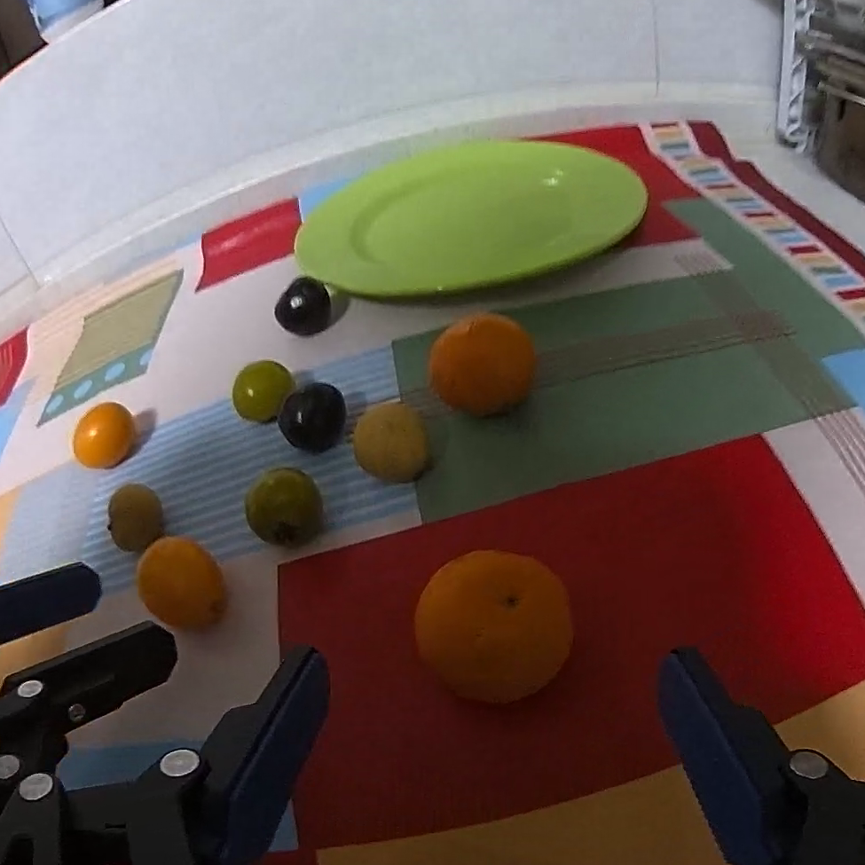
Seen in the photo, is the large orange seen at (492, 625) positioned left or right of the patchwork cloth seen at (664, 515)?
A) right
B) left
-> B
Which way along the image's horizontal axis does the patchwork cloth seen at (664, 515) need to go to meet the green plate seen at (477, 217)? Pick left or right.
A) left
B) right
-> A
to bring the patchwork cloth seen at (664, 515) to the green plate seen at (477, 217), closer to camera or farther from camera?
A) closer
B) farther
-> B
With the large orange seen at (492, 625) as the reference, is the green plate seen at (477, 217) down or up on screen?
A) down
B) up
-> B
Quick one: the large orange seen at (492, 625) narrower than 2 cm?
A) Yes
B) No
-> B
